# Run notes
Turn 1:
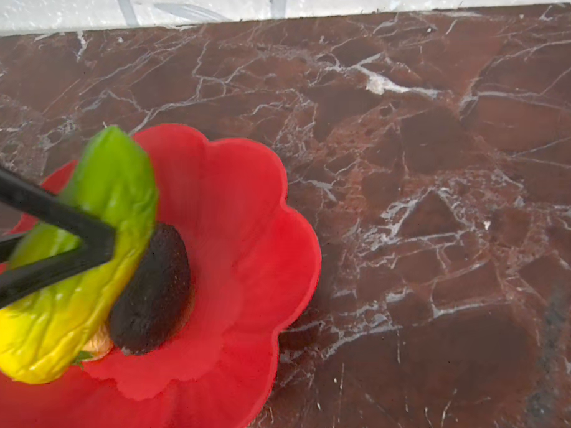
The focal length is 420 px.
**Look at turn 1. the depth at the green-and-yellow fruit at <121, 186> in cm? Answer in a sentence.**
The green-and-yellow fruit at <121, 186> lies at roughly 19.9 centimetres from the camera.

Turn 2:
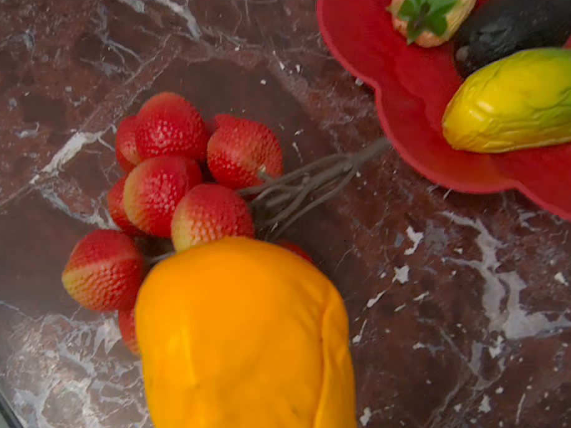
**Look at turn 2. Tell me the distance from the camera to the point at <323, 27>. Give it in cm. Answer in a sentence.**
The point at <323, 27> has a depth from the camera of 25.1 centimetres.

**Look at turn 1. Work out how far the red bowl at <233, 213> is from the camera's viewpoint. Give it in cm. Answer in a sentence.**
The image puts the red bowl at <233, 213> at a depth of 33.2 centimetres.

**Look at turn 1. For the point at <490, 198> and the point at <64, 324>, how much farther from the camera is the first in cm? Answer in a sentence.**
From the viewpoint, the point at <490, 198> is farther than the point at <64, 324> by approximately 13.1 centimetres.

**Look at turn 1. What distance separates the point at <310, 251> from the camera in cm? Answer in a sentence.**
The depth of the point at <310, 251> is 26.4 centimetres.

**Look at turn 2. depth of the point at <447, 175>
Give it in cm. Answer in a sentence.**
From where the picture was taken, the point at <447, 175> is about 22.5 centimetres away.

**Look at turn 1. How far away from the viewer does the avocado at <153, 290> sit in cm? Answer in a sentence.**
By my estimate, the avocado at <153, 290> is 27.4 centimetres from the camera.

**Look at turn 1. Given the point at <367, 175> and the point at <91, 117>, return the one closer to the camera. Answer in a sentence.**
Comparing how far the point at <367, 175> and the point at <91, 117> are from the camera, the nearer is the point at <367, 175>.

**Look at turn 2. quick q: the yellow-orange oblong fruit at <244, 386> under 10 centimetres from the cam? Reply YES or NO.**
YES

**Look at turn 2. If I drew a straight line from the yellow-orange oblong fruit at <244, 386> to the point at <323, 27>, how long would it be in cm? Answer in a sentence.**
From the yellow-orange oblong fruit at <244, 386> to the point at <323, 27> it is 22.4 centimetres.

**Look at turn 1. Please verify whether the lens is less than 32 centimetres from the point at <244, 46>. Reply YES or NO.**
NO

